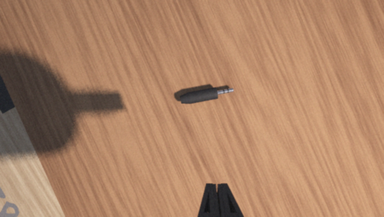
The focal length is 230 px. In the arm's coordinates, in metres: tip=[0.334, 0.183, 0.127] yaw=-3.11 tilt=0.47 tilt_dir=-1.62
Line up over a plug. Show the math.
Plug: at (203, 95)
Going straight down, the gripper lands at: (201, 153)
Error right in the image ≈ 0.001 m
Error up in the image ≈ 0.047 m
Image right, in the arm's axes = (cos(yaw), sin(yaw)) = (cos(-3.11), sin(-3.11)) = (-1.000, -0.032)
Image up, in the arm's axes = (-sin(yaw), cos(yaw)) = (0.032, -1.000)
Move = error right * image right + error up * image up = 0.001 * (-1.000, -0.032) + 0.047 * (0.032, -1.000) = (0.001, -0.047) m
New position = tip + move = (0.334, 0.183) + (0.001, -0.047) = (0.335, 0.136) m
Length of the move = sqrt(0.001^2 + (-0.047)^2) = 0.047 m
Lined up before the move (within 0.02 m)? 0.047 >= 0.02, so no
